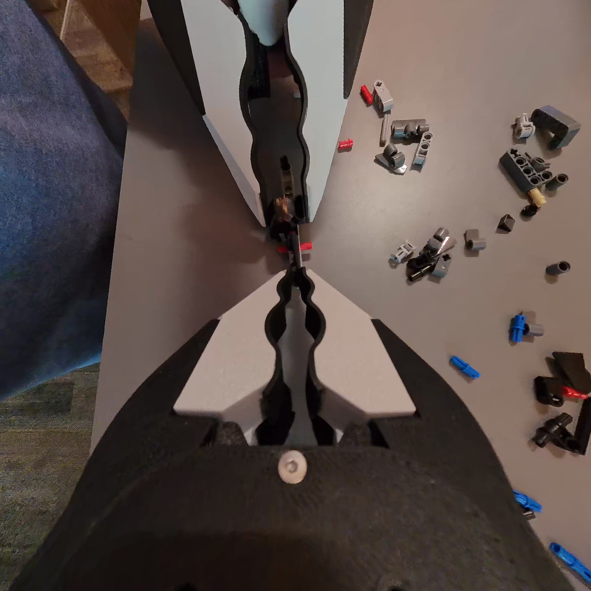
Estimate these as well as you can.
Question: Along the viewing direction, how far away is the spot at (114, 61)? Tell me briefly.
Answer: In camera coordinates, the spot at (114, 61) has a depth of 155 centimetres.

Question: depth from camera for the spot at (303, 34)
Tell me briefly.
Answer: From the lens, the spot at (303, 34) is about 11 centimetres away.

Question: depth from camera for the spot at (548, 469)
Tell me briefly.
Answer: The spot at (548, 469) sits 14 centimetres from the camera.

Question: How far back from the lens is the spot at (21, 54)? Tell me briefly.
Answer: The spot at (21, 54) lies at roughly 15 centimetres from the camera.

